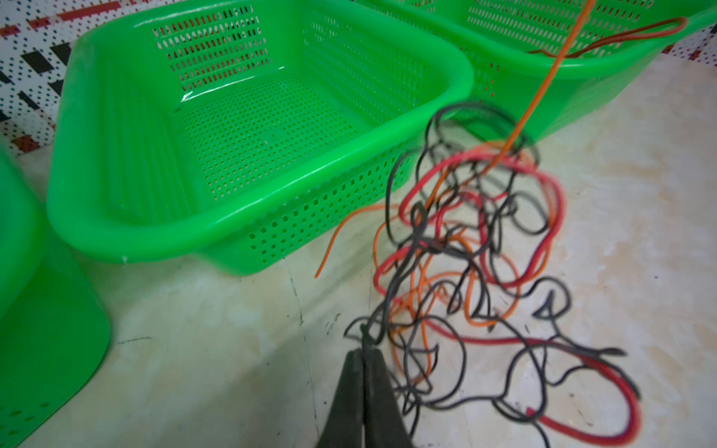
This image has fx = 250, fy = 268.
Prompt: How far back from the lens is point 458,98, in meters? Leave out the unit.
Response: 0.161

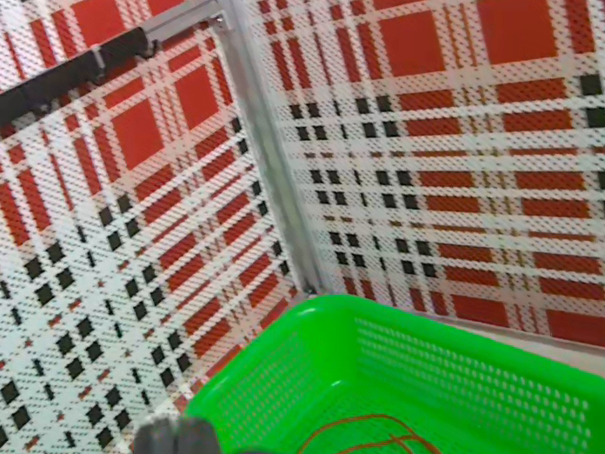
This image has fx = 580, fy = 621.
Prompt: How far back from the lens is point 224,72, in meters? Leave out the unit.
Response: 0.854

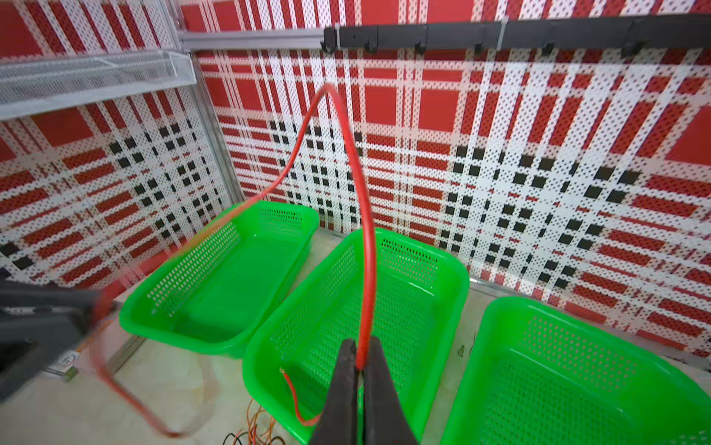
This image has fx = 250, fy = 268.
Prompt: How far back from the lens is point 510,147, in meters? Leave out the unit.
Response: 0.445

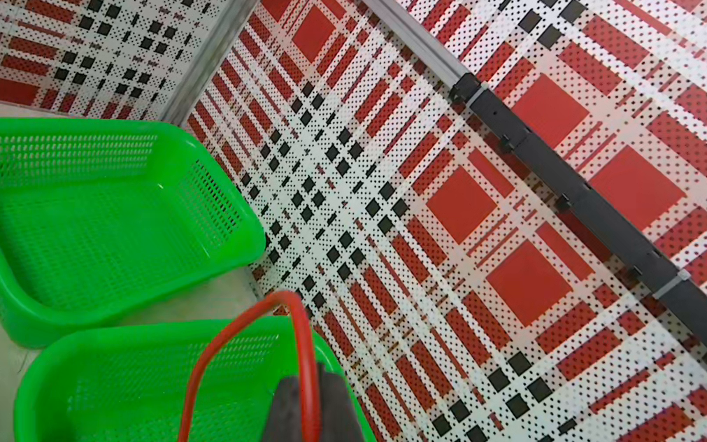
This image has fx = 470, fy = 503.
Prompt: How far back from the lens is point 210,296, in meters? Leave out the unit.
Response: 0.710

